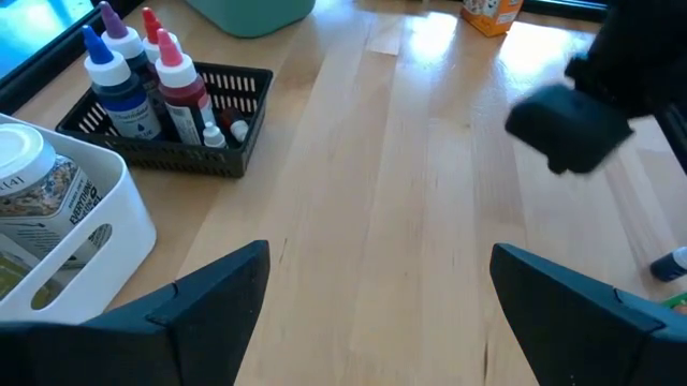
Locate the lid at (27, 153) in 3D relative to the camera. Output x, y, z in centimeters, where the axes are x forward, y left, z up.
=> (18.9, 17.6, 2.3)
